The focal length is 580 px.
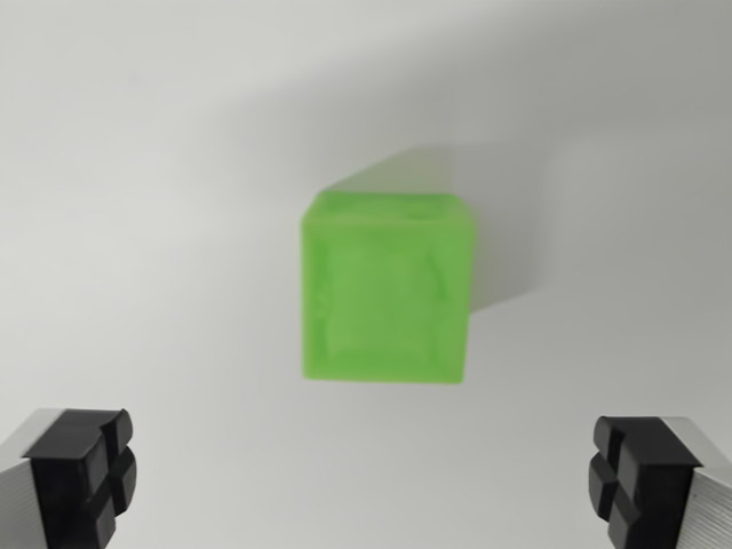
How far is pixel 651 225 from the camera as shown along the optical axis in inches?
8.89

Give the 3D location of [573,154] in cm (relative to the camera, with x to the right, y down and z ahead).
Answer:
(7.5, -4.6, 21.8)

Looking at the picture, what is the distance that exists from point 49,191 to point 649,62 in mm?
227

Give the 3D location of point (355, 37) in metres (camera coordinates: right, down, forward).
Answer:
(-0.007, -0.085, 0.207)

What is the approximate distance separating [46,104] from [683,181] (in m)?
0.24

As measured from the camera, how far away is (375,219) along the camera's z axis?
0.601 feet

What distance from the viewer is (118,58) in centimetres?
20.9

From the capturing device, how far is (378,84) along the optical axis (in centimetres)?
21.1

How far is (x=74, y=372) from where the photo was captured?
243 mm

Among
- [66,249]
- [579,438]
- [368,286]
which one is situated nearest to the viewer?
[368,286]

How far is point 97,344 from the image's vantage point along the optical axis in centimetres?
24.0

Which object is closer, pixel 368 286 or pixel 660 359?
pixel 368 286

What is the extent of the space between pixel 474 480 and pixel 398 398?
0.05 metres

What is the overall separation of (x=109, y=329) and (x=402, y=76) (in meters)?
0.15

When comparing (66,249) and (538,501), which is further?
(538,501)

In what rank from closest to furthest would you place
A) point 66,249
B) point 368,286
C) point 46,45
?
point 368,286, point 46,45, point 66,249

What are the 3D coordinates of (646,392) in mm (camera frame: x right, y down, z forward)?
(115, 49, 246)

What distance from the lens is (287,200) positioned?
0.733ft

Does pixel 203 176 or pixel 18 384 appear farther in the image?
pixel 18 384

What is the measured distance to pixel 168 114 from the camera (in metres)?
0.21

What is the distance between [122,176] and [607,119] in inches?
7.18

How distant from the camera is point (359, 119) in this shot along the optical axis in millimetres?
215

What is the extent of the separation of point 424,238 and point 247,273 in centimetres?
8.7
